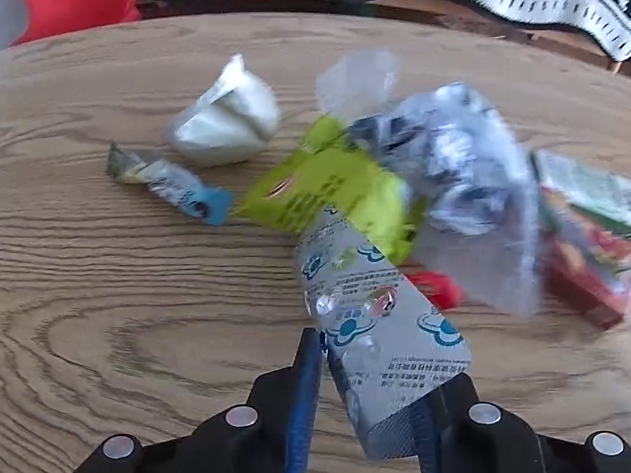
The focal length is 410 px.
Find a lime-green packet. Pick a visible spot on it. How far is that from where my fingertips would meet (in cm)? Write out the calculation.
Where the fingertips would meet: pixel (357, 345), depth ≈ 13.1 cm
Lime-green packet: pixel (324, 171), depth ≈ 19.1 cm
Forward = object depth - fingertip depth = 19.1 - 13.1 = 6.0 cm
Right of the fingertips ≈ -1.5 cm
Down from the fingertips ≈ -6.6 cm
Distance = sqrt(forward^2 + right^2 + down^2) = sqrt(6.0^2 + (-1.5)^2 + (-6.6)^2) = 9.0 cm
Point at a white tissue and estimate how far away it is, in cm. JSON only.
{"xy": [232, 120], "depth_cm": 21.1}
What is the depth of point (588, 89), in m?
0.399
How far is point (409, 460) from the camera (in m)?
0.162
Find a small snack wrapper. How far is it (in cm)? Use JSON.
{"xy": [391, 345], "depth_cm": 10.4}
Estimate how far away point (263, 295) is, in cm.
20.2
